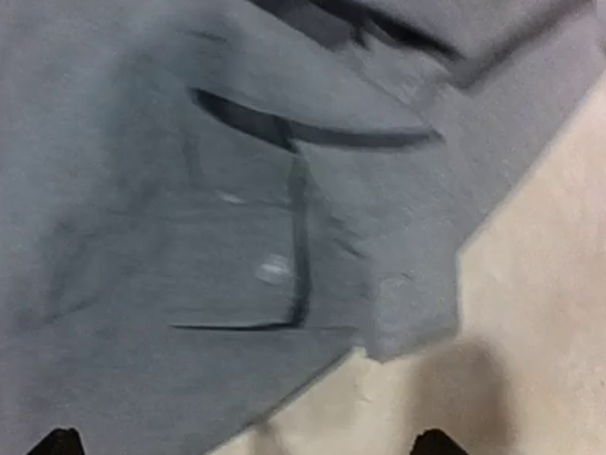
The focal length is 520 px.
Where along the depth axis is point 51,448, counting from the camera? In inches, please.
~3.2 inches
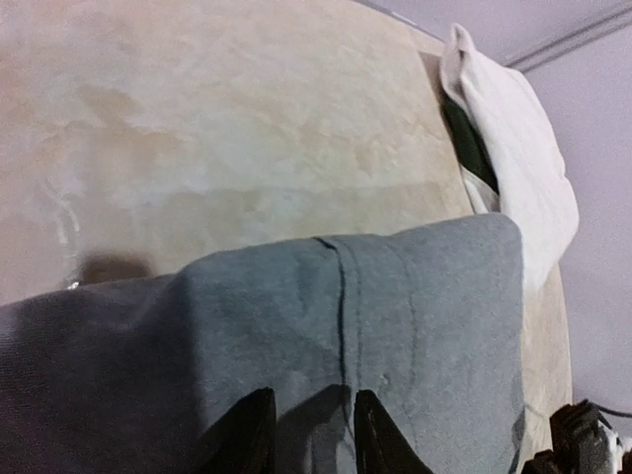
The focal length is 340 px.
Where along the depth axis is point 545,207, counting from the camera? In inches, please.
~11.4 inches
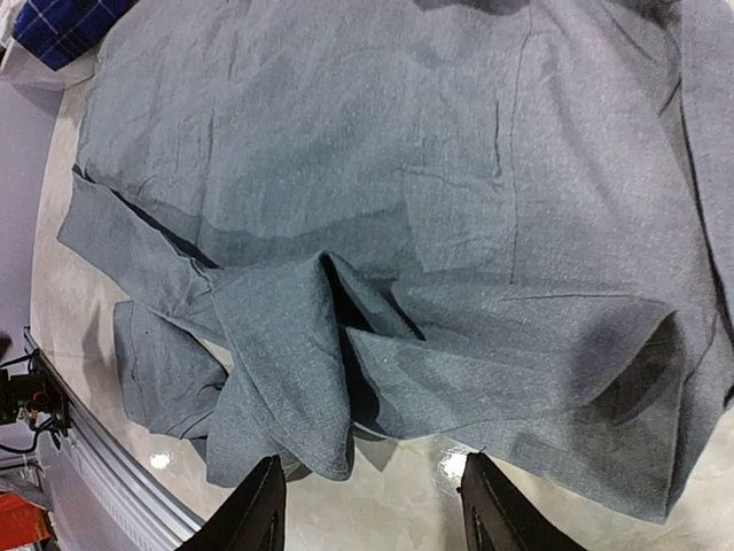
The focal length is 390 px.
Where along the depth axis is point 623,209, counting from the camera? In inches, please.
~4.3 inches
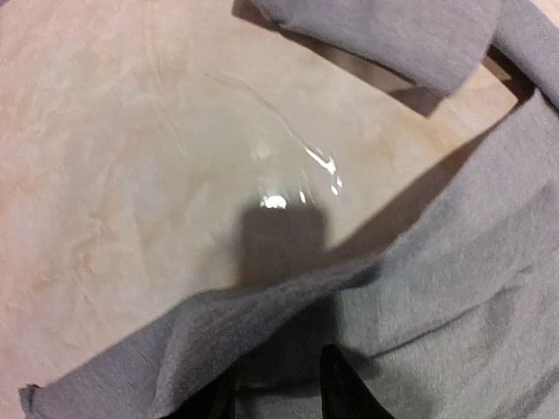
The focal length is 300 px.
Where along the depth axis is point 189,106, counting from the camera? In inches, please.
~4.9 inches
